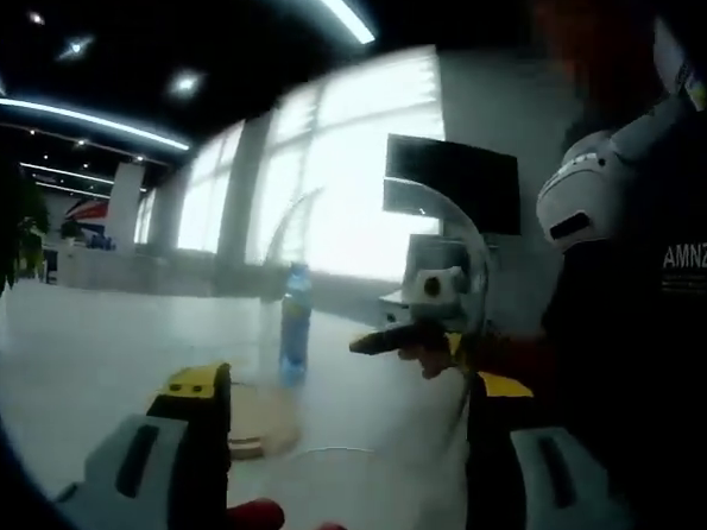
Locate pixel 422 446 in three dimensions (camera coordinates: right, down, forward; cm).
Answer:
(8.9, 23.5, 25.6)

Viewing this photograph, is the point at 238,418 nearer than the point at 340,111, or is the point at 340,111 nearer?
the point at 238,418

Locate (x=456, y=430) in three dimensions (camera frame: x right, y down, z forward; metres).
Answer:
(0.150, 0.241, 0.285)

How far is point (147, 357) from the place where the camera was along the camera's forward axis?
0.369m

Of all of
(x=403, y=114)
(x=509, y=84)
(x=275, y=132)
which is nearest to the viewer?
(x=509, y=84)

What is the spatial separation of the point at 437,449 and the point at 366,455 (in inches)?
3.65

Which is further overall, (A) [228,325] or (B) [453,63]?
(B) [453,63]

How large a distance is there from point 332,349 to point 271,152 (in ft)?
7.137

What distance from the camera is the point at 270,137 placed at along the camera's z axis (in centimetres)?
226.4

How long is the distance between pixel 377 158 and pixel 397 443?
1609 mm

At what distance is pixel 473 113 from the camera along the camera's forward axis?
118.7 cm

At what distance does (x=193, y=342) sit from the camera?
1.678ft

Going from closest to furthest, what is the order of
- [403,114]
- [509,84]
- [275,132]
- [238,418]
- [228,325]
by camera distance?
1. [238,418]
2. [228,325]
3. [509,84]
4. [403,114]
5. [275,132]

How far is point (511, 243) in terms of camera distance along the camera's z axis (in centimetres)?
102.4

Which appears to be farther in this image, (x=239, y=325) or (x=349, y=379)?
(x=239, y=325)

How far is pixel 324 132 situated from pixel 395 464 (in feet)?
6.921

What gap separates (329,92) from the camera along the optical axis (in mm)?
1878

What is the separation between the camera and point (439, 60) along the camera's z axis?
1.324 meters

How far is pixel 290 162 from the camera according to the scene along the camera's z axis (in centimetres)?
204.3

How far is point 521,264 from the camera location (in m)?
0.987

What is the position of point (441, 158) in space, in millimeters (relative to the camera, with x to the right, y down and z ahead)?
(377, -457, 969)

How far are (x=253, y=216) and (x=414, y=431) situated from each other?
235.6cm

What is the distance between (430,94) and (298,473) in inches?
74.41
